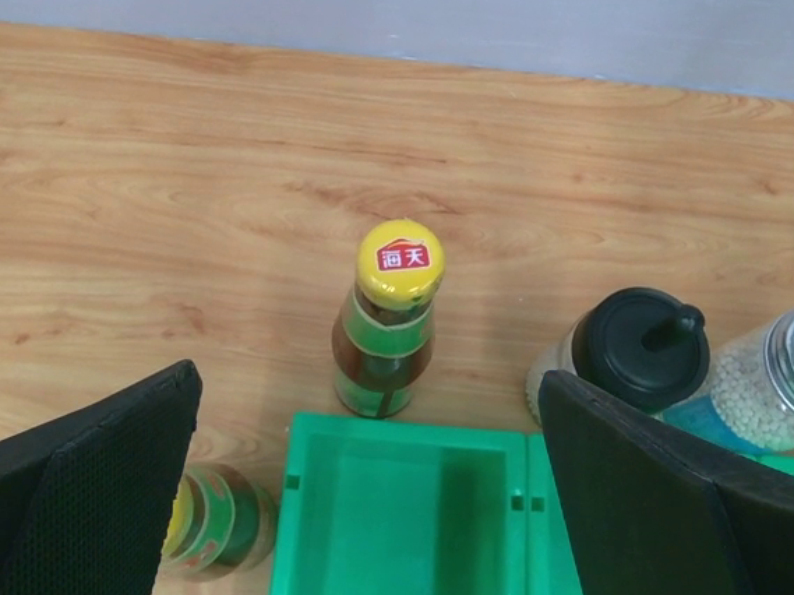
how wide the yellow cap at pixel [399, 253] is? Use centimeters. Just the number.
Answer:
3.1
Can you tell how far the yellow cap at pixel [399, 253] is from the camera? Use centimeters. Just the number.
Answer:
22.0
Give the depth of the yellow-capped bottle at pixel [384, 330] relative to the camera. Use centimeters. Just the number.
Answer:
24.7
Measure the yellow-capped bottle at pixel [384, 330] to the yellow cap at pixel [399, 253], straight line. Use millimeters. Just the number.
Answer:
40
